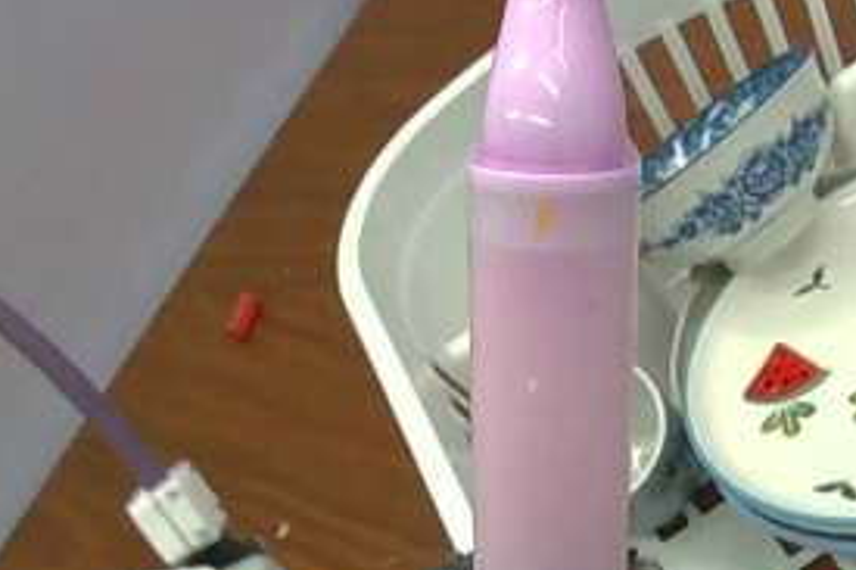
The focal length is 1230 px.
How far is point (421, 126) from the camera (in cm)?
54.6
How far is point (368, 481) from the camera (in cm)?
67.6
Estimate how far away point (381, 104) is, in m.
0.865
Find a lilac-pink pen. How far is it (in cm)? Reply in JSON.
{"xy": [555, 169], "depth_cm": 9.7}
